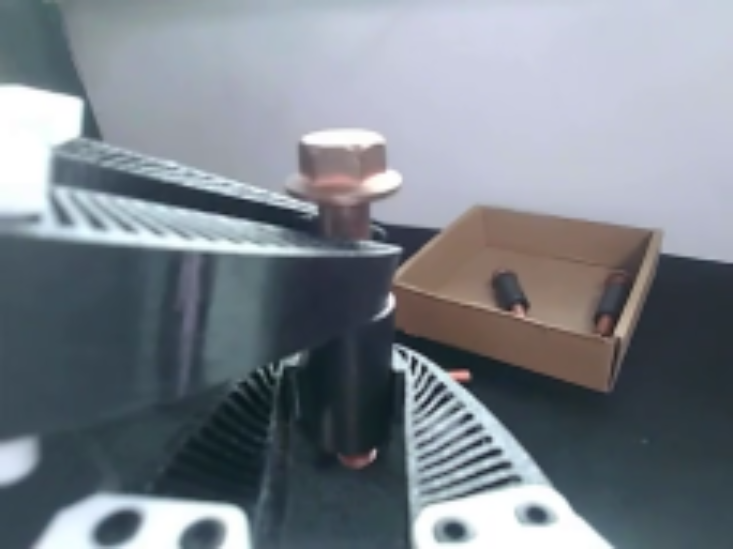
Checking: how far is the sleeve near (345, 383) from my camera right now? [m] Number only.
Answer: 0.115
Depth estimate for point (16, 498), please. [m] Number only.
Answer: 0.308
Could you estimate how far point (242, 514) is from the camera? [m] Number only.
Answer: 0.075
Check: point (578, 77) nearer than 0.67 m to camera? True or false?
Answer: True
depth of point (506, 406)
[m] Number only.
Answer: 0.329
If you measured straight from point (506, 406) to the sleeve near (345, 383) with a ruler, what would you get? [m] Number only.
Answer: 0.242
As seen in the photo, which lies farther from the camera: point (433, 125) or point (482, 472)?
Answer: point (433, 125)
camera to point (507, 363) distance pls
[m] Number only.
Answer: 0.360
